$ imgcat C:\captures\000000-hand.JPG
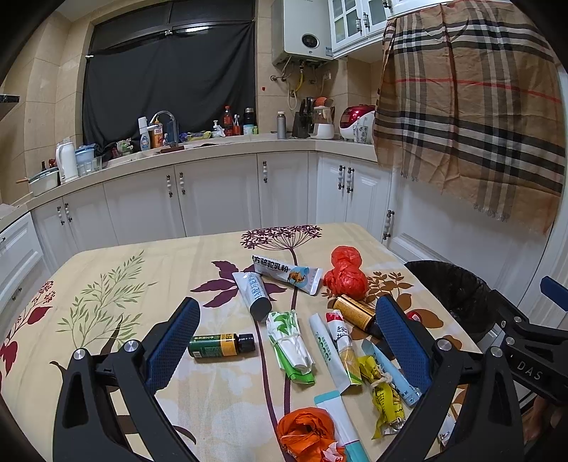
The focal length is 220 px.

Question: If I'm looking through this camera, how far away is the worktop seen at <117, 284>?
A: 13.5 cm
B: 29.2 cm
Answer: B

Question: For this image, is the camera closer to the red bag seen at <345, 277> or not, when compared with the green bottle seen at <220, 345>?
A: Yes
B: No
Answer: B

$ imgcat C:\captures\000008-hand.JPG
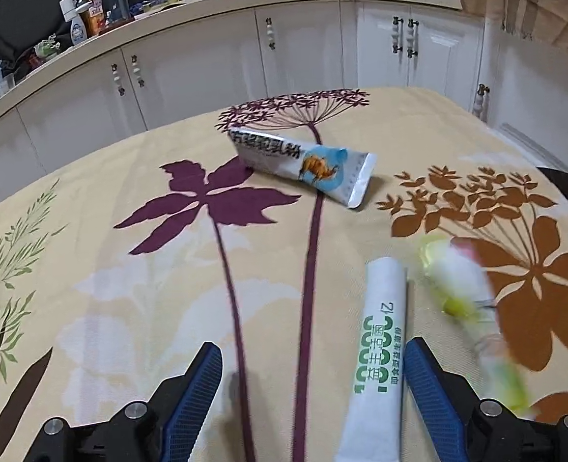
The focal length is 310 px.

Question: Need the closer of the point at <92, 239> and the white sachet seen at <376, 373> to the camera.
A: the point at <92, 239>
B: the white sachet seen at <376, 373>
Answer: B

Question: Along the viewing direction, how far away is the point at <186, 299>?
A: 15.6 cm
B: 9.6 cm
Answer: A

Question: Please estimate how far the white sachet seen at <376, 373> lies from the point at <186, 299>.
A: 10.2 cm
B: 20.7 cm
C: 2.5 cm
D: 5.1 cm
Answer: A

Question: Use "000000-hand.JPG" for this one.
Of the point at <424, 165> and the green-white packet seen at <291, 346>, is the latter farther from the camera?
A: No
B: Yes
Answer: A

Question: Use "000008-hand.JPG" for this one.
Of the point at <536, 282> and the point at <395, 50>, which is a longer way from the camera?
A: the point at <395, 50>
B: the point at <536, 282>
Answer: A

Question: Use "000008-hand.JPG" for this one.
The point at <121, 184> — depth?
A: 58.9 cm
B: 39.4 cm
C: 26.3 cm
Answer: C

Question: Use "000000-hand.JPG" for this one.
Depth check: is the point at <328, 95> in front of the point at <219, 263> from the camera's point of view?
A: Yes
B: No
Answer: B

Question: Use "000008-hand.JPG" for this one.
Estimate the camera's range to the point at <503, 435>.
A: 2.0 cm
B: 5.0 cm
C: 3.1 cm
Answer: B

